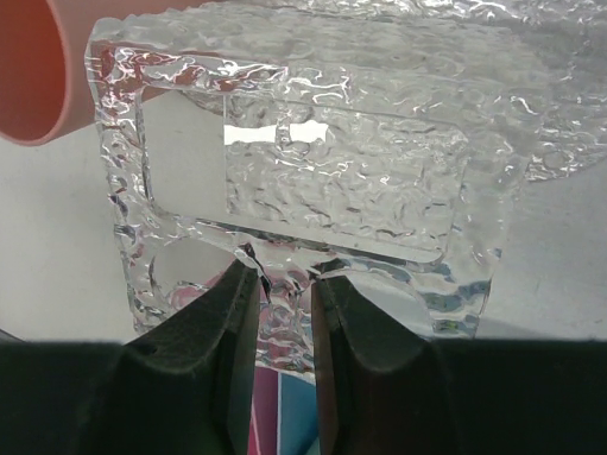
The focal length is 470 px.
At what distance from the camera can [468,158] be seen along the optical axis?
9.7 centimetres

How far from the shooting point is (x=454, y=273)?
0.366 ft

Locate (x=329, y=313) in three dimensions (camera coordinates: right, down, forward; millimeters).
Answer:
(5, 17, 94)

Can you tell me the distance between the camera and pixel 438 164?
0.100 meters

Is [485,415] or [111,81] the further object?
[111,81]

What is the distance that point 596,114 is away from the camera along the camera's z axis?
22.1 cm

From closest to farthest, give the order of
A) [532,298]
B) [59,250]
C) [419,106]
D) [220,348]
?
1. [220,348]
2. [419,106]
3. [532,298]
4. [59,250]

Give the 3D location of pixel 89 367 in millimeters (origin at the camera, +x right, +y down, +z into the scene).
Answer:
(-15, 10, 32)

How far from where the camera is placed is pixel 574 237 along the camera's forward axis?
0.250 metres

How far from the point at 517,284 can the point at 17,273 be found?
0.524 meters

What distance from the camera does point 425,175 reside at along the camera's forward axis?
0.103 m

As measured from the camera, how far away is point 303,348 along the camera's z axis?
140 millimetres

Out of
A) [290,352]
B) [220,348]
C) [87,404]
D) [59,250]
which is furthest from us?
[59,250]

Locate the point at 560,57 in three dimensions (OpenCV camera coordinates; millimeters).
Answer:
(121, -80, 218)

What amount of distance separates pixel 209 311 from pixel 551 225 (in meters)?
0.222

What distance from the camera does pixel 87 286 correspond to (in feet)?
1.570

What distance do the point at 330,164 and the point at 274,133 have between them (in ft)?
0.049

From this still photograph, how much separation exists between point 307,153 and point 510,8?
17.0cm

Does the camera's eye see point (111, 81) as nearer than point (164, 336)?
No

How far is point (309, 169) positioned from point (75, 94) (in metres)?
0.127

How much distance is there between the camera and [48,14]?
0.789 ft

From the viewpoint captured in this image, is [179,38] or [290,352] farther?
[290,352]
